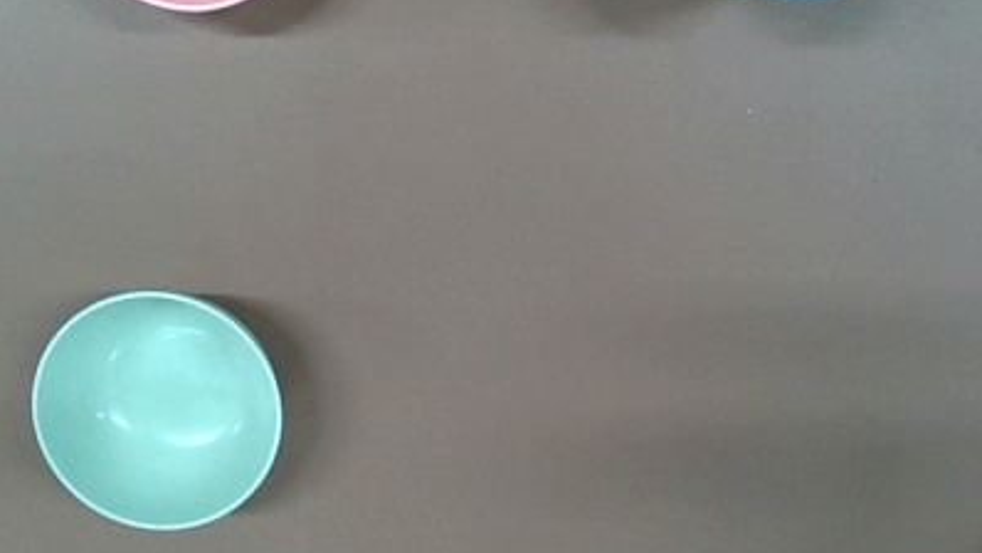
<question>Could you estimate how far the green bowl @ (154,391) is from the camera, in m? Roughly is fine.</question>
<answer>0.56 m</answer>
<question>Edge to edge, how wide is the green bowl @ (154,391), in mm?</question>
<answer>134 mm</answer>
